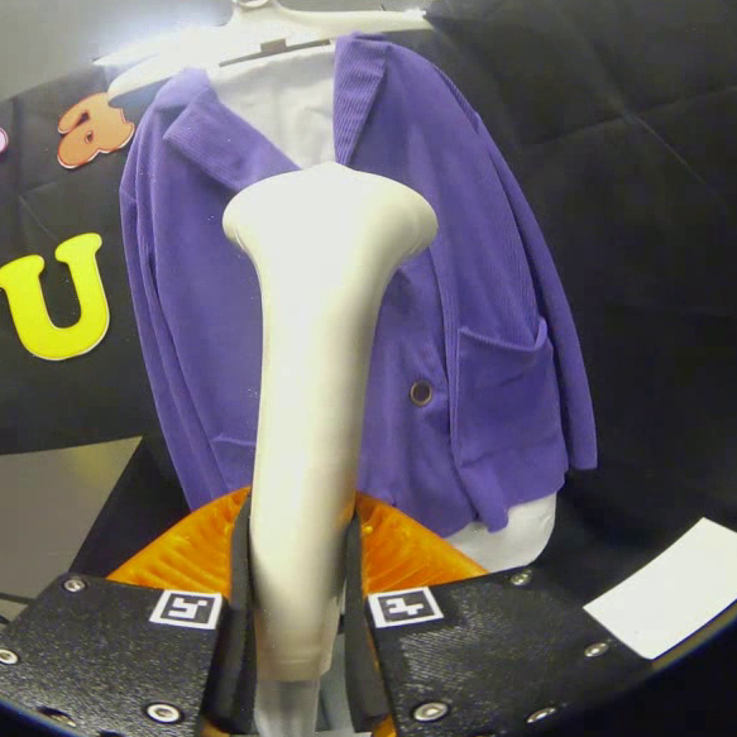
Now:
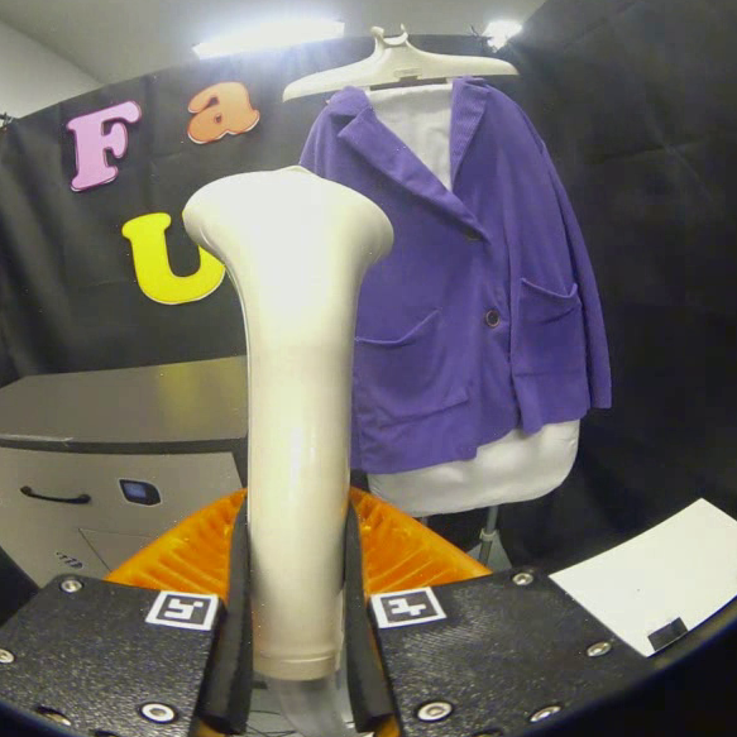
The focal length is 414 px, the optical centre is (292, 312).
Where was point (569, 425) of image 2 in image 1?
[543, 501]
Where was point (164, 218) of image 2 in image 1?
[38, 260]
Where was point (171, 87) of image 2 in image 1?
[40, 107]
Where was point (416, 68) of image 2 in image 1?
[286, 33]
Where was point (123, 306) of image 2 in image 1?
[8, 365]
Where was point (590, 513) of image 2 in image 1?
[572, 534]
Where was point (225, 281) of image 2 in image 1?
[112, 328]
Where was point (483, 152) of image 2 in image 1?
[386, 134]
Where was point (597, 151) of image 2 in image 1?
[538, 127]
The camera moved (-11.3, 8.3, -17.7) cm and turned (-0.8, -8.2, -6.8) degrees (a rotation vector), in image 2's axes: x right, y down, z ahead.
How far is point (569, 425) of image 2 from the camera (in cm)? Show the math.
Match in image 1: (543, 501)
Lens distortion: too large to triangulate
Depth ≈ 50.1 cm
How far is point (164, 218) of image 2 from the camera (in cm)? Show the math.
Match in image 1: (38, 260)
Lens distortion: too large to triangulate
Depth ≈ 114.3 cm
